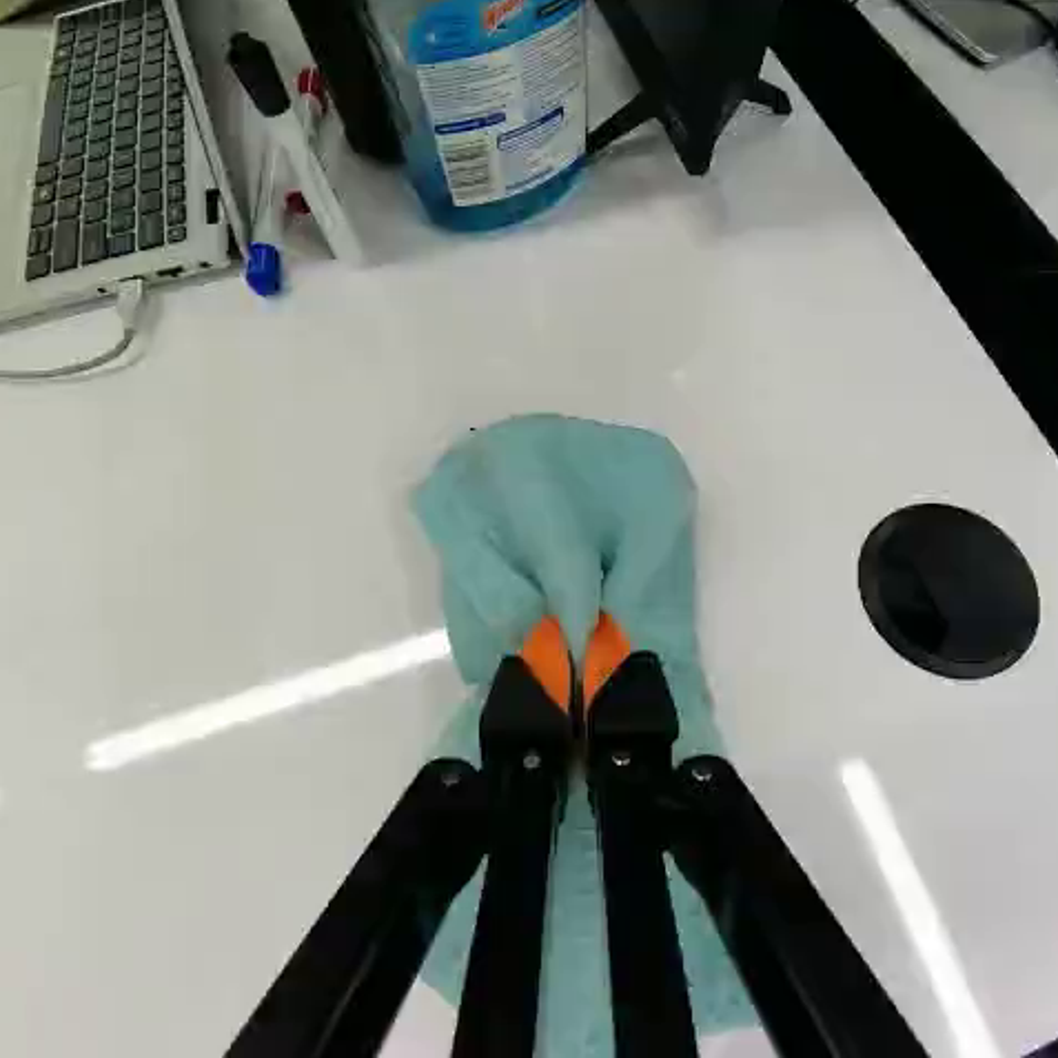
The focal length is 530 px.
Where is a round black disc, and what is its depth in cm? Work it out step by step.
Location: (948, 588)
Edge pixels: (862, 548), (1034, 634)
Size in the image = √((1034 - 862)² + (634 - 548)²) = 192 px
Real size ≈ 9.2 cm
Distance = focal length × real size / size in the image = 530 × 9.2 / 192 = 25.4 cm
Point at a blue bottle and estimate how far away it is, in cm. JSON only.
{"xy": [497, 127], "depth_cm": 27.9}
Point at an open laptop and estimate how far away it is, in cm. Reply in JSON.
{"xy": [105, 138], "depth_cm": 34.8}
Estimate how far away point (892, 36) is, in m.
0.385
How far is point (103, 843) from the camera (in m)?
0.233
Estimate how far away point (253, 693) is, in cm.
25.4
